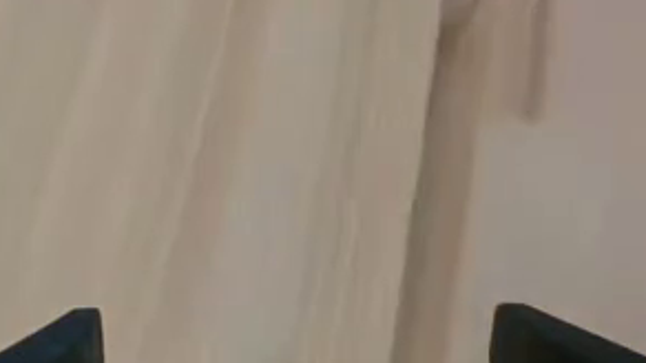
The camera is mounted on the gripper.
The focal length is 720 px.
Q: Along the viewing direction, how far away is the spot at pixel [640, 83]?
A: 264 millimetres
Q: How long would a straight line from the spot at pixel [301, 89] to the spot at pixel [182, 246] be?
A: 59 millimetres
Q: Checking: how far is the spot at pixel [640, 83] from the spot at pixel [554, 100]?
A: 30 millimetres
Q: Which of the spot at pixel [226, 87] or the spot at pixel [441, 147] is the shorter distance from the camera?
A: the spot at pixel [226, 87]
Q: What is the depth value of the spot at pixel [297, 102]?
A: 217 millimetres
